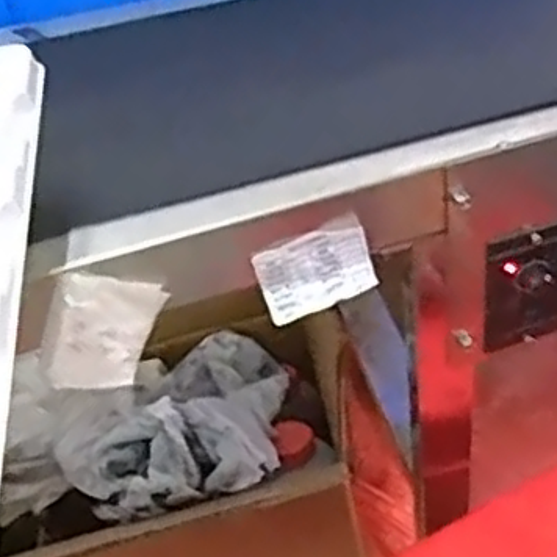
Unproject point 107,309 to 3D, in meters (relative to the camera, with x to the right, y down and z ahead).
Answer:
(-0.084, 0.014, 0.468)

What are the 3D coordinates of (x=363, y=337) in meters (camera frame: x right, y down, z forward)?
(0.076, 0.051, 0.790)

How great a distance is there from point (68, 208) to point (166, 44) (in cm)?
13.4

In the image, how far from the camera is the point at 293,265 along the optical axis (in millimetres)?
480

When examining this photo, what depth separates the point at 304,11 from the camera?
653 millimetres

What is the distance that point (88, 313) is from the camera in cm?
46.5

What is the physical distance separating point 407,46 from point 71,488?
0.536 metres

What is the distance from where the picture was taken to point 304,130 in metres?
0.675

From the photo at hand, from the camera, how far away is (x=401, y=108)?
0.687m

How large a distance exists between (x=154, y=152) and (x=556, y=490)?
0.370 meters

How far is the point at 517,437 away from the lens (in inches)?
46.26

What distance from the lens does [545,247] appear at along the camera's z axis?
0.529 meters

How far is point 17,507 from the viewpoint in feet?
3.001

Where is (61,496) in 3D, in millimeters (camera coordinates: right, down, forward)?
(-202, 206, 916)

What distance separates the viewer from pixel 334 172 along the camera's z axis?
46.8cm
